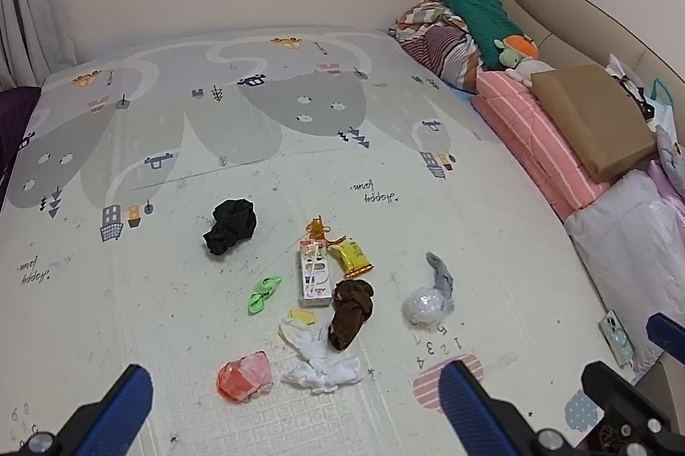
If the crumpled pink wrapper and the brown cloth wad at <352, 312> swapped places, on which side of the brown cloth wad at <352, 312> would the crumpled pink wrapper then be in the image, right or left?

Right.

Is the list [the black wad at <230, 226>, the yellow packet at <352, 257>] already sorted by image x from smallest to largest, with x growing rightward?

Yes.

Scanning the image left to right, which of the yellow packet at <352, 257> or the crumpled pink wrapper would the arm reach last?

The yellow packet.

